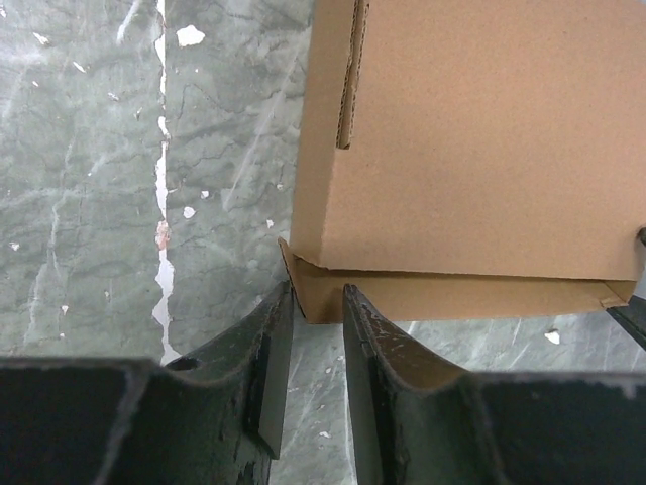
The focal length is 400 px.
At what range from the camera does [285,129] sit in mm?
153

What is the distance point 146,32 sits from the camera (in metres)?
0.128

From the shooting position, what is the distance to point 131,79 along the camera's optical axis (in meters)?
0.129

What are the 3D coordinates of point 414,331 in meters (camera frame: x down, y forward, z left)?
(0.043, 0.197, -0.046)

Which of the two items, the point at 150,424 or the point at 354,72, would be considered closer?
the point at 150,424

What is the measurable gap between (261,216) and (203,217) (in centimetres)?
2.2

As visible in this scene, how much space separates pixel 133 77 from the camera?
0.129 meters

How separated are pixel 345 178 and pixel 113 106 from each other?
80 mm

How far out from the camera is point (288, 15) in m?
0.146

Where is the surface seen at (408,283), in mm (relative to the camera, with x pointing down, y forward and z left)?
(17, 174, -38)

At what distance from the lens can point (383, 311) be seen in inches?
6.59

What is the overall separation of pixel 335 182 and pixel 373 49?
0.045 meters

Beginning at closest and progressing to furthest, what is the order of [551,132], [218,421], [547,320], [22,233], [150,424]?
1. [150,424]
2. [218,421]
3. [22,233]
4. [551,132]
5. [547,320]

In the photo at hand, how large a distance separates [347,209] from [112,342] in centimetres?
9.6

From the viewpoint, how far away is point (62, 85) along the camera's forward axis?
121mm

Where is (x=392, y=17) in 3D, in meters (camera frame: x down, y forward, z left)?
(-0.074, 0.128, -0.023)

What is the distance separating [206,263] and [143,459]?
11.6 cm

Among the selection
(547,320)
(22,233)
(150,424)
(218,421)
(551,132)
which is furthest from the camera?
(547,320)

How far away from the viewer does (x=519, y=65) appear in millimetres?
153

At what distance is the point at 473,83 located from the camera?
14.6cm

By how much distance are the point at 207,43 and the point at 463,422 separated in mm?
142

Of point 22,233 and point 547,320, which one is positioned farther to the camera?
point 547,320
